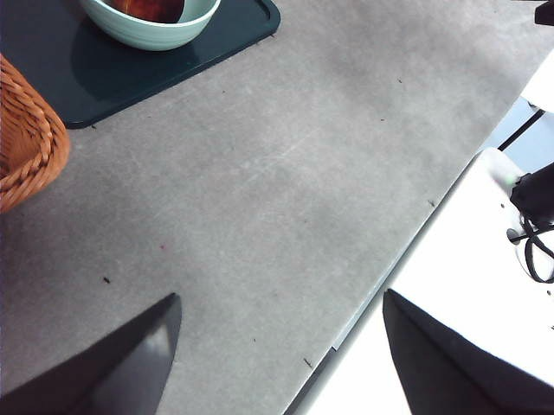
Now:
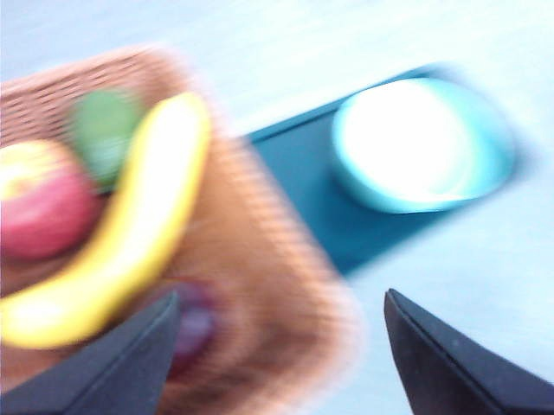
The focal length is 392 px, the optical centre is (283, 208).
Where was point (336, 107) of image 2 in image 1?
out of view
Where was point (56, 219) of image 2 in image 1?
out of view
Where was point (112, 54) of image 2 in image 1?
out of view
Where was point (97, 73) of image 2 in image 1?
out of view
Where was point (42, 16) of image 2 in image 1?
out of view
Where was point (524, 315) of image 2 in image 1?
[265, 145]
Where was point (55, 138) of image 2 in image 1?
out of view
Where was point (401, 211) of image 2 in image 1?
[149, 56]
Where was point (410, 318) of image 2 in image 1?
on the gripper
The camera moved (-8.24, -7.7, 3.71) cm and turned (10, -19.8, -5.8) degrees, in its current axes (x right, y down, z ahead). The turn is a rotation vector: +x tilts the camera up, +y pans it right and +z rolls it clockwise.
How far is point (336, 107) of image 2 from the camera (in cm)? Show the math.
Match in image 1: out of view, so can't triangulate
Estimated depth ≈ 40.1 cm
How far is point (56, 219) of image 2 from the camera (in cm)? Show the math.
Match in image 1: out of view, so can't triangulate
Estimated depth ≈ 23.7 cm
